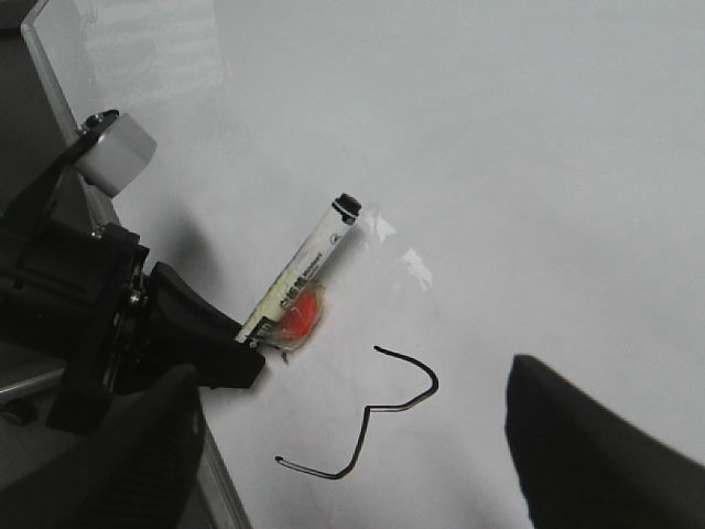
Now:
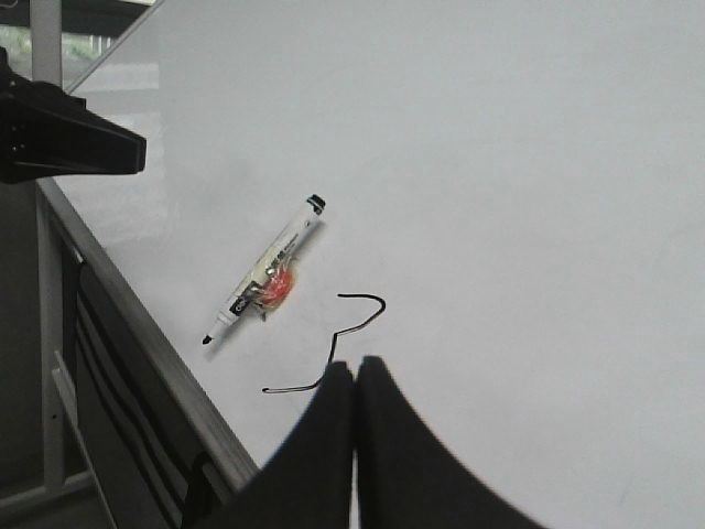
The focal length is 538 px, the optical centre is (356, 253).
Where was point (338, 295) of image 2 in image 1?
[376, 348]
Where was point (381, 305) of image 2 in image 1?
[432, 383]
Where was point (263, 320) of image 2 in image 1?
[281, 356]
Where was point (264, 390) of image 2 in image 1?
[278, 459]
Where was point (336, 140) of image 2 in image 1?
[388, 89]
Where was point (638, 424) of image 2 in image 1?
out of view
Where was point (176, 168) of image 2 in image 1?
[189, 94]
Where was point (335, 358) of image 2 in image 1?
[365, 446]
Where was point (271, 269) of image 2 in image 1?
[287, 301]
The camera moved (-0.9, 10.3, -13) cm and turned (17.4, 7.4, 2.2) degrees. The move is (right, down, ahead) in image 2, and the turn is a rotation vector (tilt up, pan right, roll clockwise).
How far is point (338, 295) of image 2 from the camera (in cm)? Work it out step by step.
In image 1: (376, 348)
Lens distortion: small
With the camera's turn undone = (376, 348) rotated by (-17.4, -7.4, -2.2) degrees = (312, 533)
Disparity in y = 533 - 295 = 238 px
Pixels from centre = 533 - 253 = 280 px
Depth = (focal length × move down - pixels from centre × move ahead) / disparity = (538 × 10.3 - 280 × (-13)) / 238 = (5541.4 - (-3640)) / 238 = 9181.4 / 238 = 38.6 cm
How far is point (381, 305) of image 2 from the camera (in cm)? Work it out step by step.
In image 1: (432, 383)
Lens distortion: small
With the camera's turn undone = (432, 383) rotated by (-17.4, -7.4, -2.2) degrees = (376, 571)
Disparity in y = 571 - 305 = 266 px
Pixels from centre = 571 - 253 = 318 px
Depth = (focal length × move down - pixels from centre × move ahead) / disparity = (538 × 10.3 - 318 × (-13)) / 266 = (5541.4 - (-4134)) / 266 = 9675.4 / 266 = 36.4 cm
